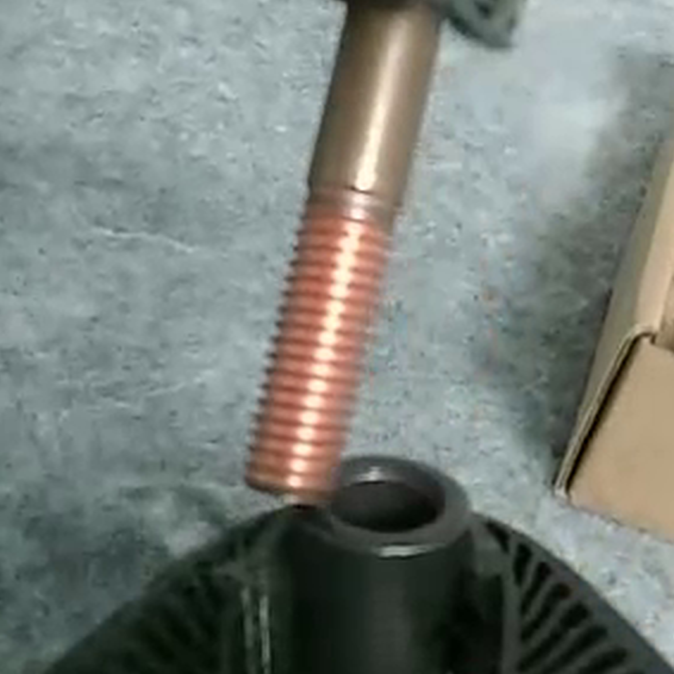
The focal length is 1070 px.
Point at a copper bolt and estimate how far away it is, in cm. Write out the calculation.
Location: (389, 46)
Opposite edges: (283, 494), (399, 2)
Apparent size = sqrt((399 - 283)^2 + (494 - 2)^2) = 505 px
Actual size: about 4.8 cm
Distance from the camera = focal length * actual size / apparent size = 1070 * 4.8 / 505 = 10.2 cm
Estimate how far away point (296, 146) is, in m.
0.29
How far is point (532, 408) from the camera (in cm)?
23.8
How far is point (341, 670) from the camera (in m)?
0.11
